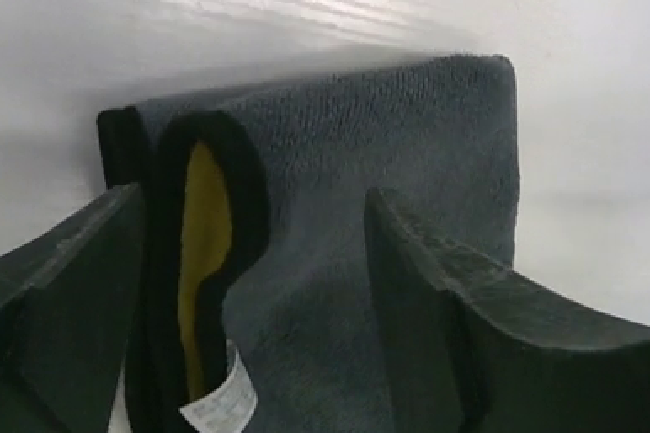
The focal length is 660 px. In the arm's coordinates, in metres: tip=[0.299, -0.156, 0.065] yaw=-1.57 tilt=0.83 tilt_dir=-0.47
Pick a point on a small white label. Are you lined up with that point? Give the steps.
Small white label: at (219, 416)
Where the gripper would land if lowered straight down: (242, 192)
Error right in the image ≈ 0.000 m
Error up in the image ≈ -0.070 m
Image right, in the arm's axes = (cos(yaw), sin(yaw)) = (cos(-1.57), sin(-1.57)) = (0.001, -1.000)
Image up, in the arm's axes = (-sin(yaw), cos(yaw)) = (1.000, 0.001)
Move = error right * image right + error up * image up = 0.000 * (0.001, -1.000) + (-0.070) * (1.000, 0.001) = (-0.070, 0.000) m
Target = tip + move = (0.299, -0.156) + (-0.070, 0.000) = (0.229, -0.156) m
Length of the move = sqrt((-0.070)^2 + 0.000^2) = 0.070 m
Lined up (within 0.02 m)? 0.070 >= 0.02, so no
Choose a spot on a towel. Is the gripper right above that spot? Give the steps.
Towel: at (253, 336)
Where the gripper would land if lowered straight down: (242, 192)
Error right in the image ≈ 0.021 m
Error up in the image ≈ -0.061 m
Image right, in the arm's axes = (cos(yaw), sin(yaw)) = (cos(-1.57), sin(-1.57)) = (0.001, -1.000)
Image up, in the arm's axes = (-sin(yaw), cos(yaw)) = (1.000, 0.001)
Move = error right * image right + error up * image up = 0.021 * (0.001, -1.000) + (-0.061) * (1.000, 0.001) = (-0.061, -0.021) m
Target = tip + move = (0.299, -0.156) + (-0.061, -0.021) = (0.238, -0.177) m
Length of the move = sqrt((-0.061)^2 + (-0.021)^2) = 0.065 m
Lined up (within 0.02 m)? 0.065 >= 0.02, so no
